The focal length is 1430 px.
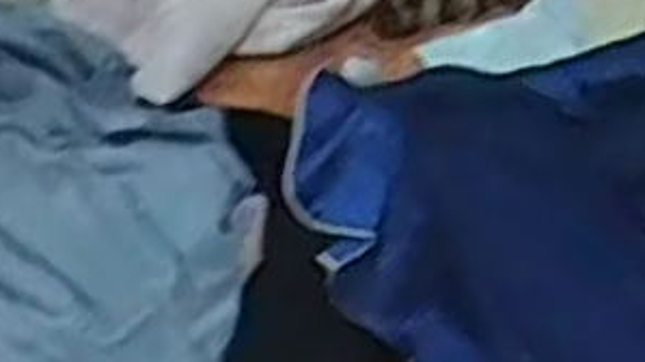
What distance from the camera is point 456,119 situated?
34.69 inches

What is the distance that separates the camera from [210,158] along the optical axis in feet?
2.718

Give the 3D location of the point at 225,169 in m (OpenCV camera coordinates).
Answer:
(-0.056, -0.007, 0.829)

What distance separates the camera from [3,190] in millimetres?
763

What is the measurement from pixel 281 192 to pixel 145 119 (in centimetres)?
9.7

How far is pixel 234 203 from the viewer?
808 millimetres

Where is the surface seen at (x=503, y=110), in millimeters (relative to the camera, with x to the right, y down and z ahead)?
(113, -44, 904)

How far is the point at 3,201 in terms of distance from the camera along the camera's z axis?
2.487 feet

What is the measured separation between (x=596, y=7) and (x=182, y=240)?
40.6 centimetres

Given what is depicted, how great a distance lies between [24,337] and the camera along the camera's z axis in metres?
0.724

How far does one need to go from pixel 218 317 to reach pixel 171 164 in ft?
0.341

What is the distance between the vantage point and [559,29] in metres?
1.029

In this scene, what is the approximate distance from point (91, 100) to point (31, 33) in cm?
5.3

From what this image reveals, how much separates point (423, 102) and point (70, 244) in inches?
9.87

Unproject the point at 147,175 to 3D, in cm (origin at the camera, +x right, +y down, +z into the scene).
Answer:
(-9.9, -0.3, 80.4)

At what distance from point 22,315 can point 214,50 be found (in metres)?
0.325

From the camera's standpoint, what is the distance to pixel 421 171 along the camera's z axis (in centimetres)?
84.3

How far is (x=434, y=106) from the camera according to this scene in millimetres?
884
